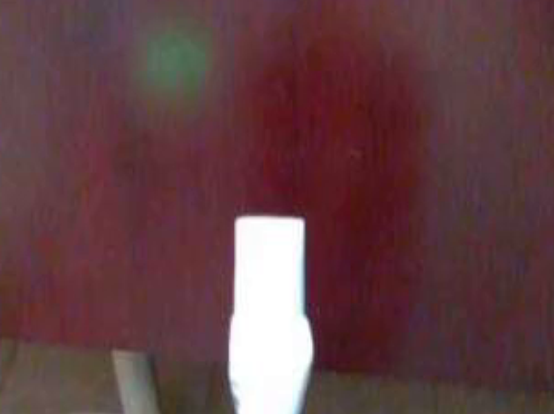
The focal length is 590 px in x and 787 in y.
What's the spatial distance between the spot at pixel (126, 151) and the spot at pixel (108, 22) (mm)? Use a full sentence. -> distance from the spot at pixel (126, 151) to the spot at pixel (108, 22) is roughly 86 mm
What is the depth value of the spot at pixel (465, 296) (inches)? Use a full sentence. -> The camera sees the spot at pixel (465, 296) at a depth of 20.2 in.
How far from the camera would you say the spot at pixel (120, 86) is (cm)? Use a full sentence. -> The spot at pixel (120, 86) is at a depth of 44.8 cm.
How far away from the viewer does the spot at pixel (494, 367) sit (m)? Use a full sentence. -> Along the camera's viewing axis, the spot at pixel (494, 367) is 0.538 m out.
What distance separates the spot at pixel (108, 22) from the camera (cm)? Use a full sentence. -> Looking through the camera, the spot at pixel (108, 22) is about 41.5 cm away.
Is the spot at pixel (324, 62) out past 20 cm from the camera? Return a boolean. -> True
